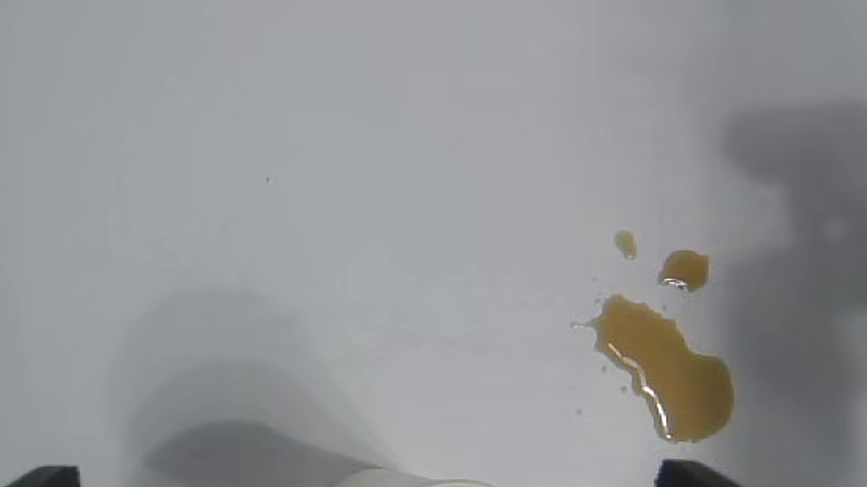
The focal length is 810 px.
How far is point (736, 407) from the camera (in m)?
0.352
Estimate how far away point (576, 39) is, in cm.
33.7
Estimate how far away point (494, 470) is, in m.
0.327
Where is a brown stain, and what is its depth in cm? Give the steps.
Position in the image: (687, 389)
Edge pixels: (618, 296), (715, 431)
Span in the image = √((715 - 618)² + (431 - 296)²) = 166 px
Physical span ≈ 7.3 cm
Depth = focal length × physical span / span in the image = 810 × 7.3 / 166 = 35.6 cm
